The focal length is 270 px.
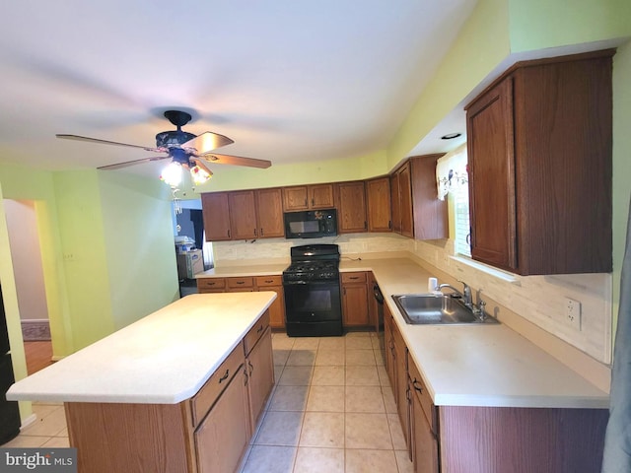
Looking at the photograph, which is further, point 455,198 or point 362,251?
point 362,251

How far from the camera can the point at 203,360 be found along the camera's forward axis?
1298 millimetres

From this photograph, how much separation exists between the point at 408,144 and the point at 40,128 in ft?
9.30

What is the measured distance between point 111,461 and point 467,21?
2488 millimetres

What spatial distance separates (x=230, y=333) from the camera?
1.61 metres

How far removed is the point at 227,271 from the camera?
3.86 metres

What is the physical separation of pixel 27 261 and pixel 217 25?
5.41 m

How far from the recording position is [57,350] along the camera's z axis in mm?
3400

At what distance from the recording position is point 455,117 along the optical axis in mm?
1479

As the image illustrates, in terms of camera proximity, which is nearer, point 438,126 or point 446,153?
point 438,126

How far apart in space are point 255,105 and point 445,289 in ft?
6.76

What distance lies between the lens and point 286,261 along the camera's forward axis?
4152 millimetres

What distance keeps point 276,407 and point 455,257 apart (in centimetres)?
194

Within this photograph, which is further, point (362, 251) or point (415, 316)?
point (362, 251)

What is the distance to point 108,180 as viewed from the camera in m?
3.42

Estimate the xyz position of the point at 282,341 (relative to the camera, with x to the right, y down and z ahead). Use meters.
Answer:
(-0.43, 1.36, 3.46)

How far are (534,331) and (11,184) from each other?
4736mm

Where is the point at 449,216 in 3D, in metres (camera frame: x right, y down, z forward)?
(1.21, -0.18, 2.40)

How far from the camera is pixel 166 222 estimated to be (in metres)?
4.47

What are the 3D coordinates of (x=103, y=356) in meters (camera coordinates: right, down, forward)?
(-1.12, 0.63, 1.40)

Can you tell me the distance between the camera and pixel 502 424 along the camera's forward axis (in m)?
1.00

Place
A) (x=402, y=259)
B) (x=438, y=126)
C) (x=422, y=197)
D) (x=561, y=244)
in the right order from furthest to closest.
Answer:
(x=402, y=259), (x=422, y=197), (x=438, y=126), (x=561, y=244)

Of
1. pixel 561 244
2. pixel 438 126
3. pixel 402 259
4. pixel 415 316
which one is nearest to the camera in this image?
pixel 561 244
